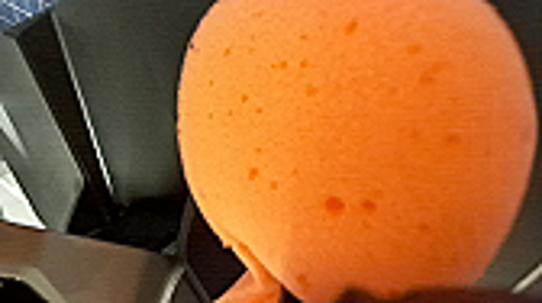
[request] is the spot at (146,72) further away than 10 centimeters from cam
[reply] yes
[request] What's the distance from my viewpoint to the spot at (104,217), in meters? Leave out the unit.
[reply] 0.356
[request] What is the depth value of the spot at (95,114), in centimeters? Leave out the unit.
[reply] 33.0
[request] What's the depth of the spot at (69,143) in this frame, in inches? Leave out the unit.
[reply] 13.1
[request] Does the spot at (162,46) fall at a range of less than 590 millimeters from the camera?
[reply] yes
